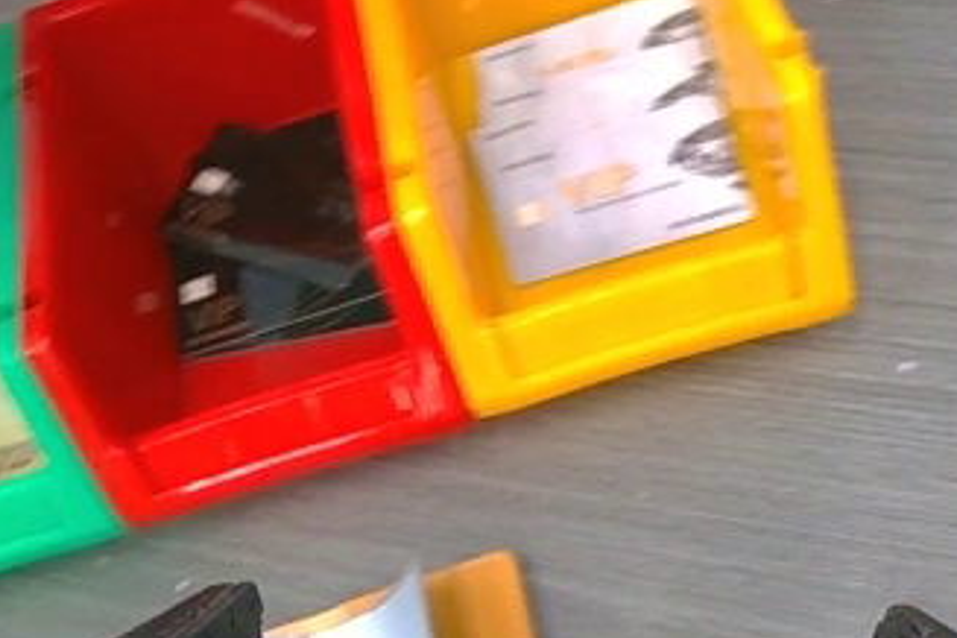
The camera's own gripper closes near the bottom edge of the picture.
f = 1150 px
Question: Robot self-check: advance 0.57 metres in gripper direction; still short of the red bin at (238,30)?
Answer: Nope

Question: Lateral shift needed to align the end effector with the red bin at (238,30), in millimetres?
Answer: left 119

